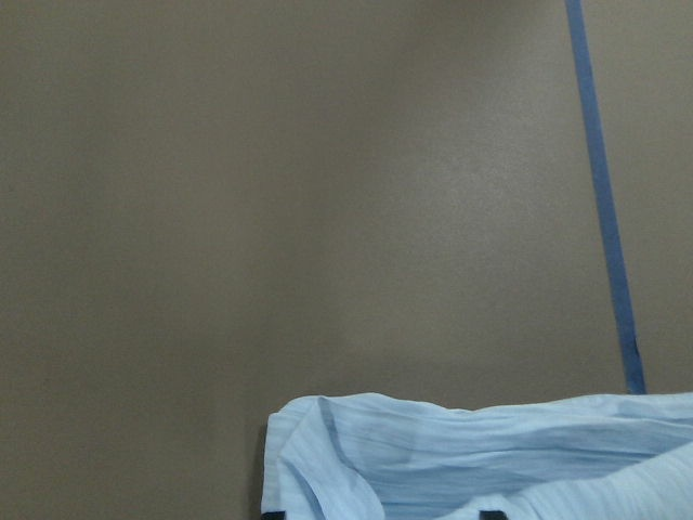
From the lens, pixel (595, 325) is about 9.7 inches away.
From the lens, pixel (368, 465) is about 8.1 inches away.
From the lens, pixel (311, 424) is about 8.2 inches away.
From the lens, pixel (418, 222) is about 9.8 inches away.
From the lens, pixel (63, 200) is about 9.1 inches away.
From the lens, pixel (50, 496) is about 7.8 inches away.
